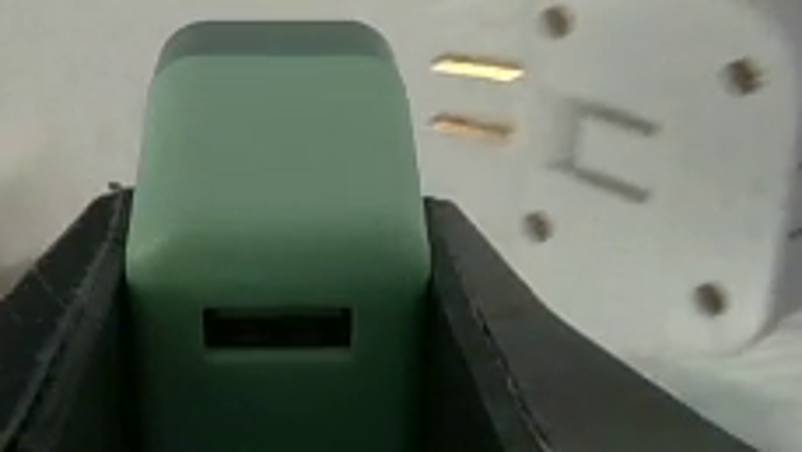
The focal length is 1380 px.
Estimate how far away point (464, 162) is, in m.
0.285
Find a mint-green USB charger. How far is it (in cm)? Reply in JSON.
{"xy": [278, 243], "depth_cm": 11.1}
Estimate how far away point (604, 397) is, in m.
0.090
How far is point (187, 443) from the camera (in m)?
0.117
